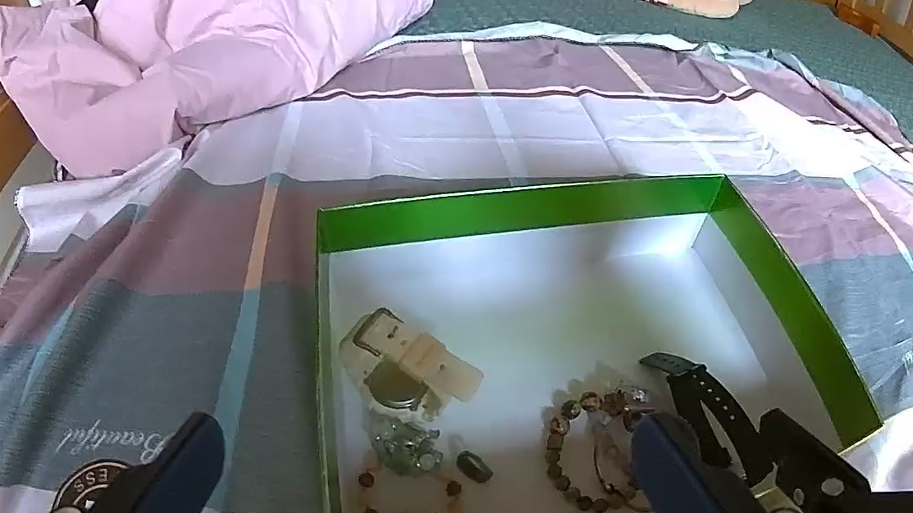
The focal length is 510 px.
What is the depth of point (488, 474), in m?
0.245
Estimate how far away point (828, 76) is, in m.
0.635
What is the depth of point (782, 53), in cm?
59.8
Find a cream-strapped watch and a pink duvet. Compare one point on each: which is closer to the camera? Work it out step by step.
Cream-strapped watch: pixel (414, 360), depth ≈ 23.4 cm
Pink duvet: pixel (222, 16), depth ≈ 45.3 cm
Comparison: 23.4 < 45.3
Closer: cream-strapped watch
